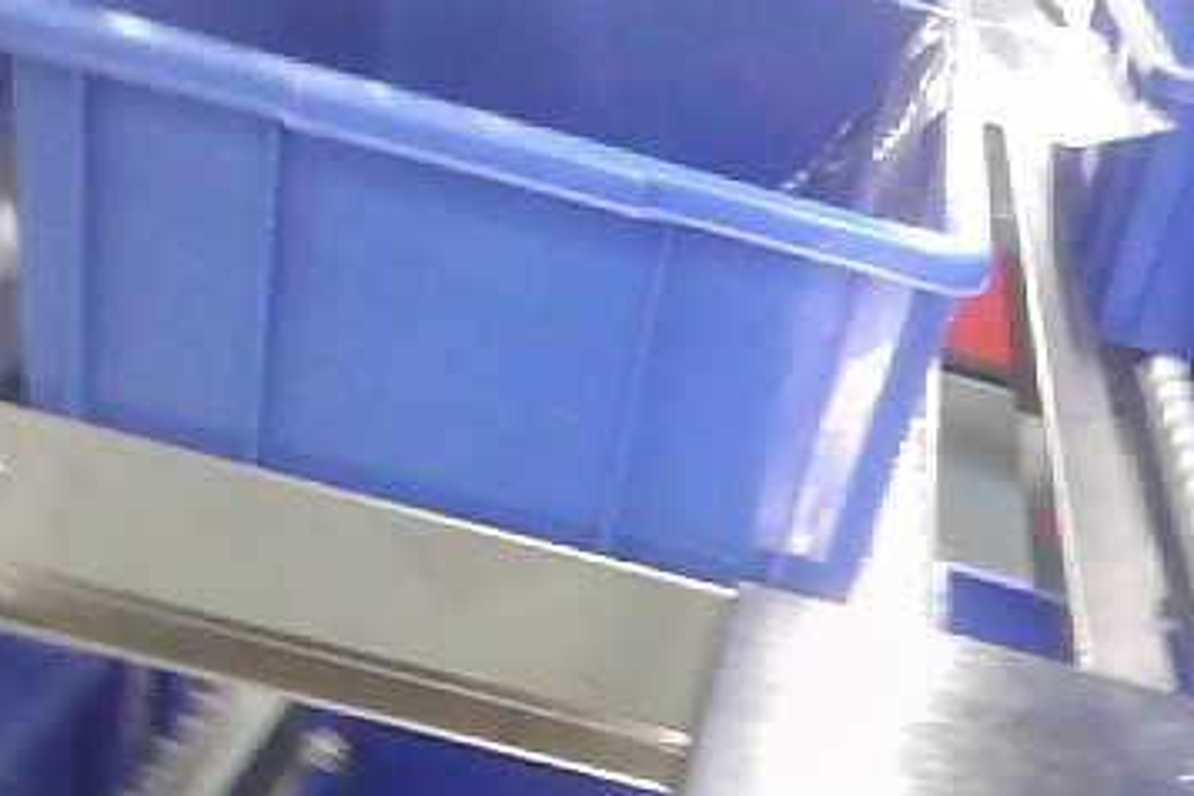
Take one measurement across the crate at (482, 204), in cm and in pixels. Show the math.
Real size ≈ 31.2 cm
Endpoints: (19, 88), (944, 321)
Apparent size = √((944 − 19)² + (321 − 88)²) = 954 px
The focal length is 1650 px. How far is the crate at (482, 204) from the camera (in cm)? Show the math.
Distance = focal length × real size / apparent size = 1650 × 31.2 / 954 = 54.0 cm
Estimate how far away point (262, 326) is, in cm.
57.8
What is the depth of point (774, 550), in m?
0.61
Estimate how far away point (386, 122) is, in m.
0.52
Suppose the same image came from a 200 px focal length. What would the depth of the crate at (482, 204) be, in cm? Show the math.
Distance = focal length × real size / apparent size = 200 × 31.2 / 954 = 6.5 cm
